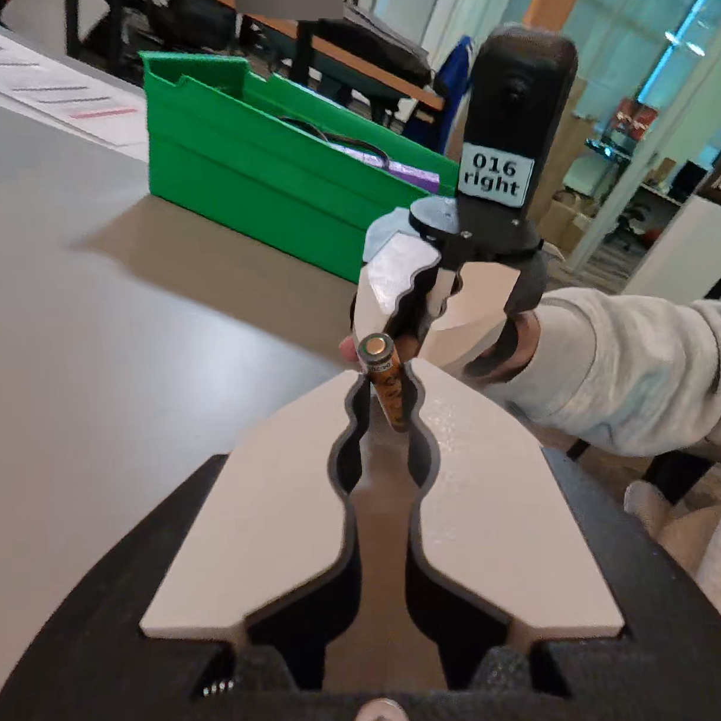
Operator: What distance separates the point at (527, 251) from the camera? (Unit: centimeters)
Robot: 24.6 cm
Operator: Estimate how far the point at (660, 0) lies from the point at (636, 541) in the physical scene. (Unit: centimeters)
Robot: 670.8 cm
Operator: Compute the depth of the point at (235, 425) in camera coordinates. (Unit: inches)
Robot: 10.0 in
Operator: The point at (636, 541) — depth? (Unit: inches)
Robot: 2.8 in
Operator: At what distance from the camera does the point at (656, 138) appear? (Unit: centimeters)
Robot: 348.9 cm
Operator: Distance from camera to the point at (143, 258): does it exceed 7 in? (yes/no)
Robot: Yes
